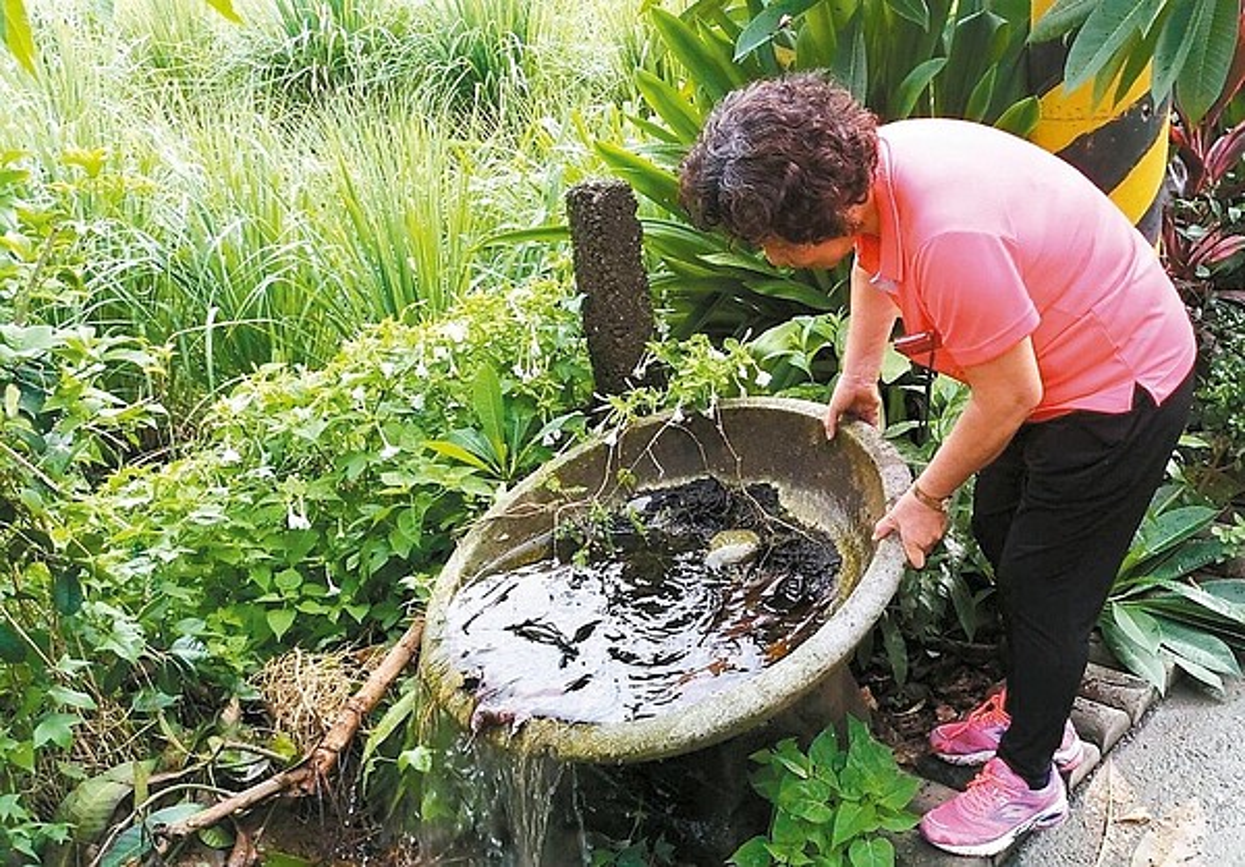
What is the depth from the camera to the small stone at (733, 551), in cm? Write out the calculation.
Edge pixels: (706, 552), (761, 544)
Real span across the line of sight ≈ 11.7 cm
Span in pixels = √((761 − 706)² + (552 − 544)²) = 56 px
Focal length ≈ 1210 px
Distance = focal length × real span ÷ span in pixels = 1210 × 11.7 ÷ 56 = 252.8 cm
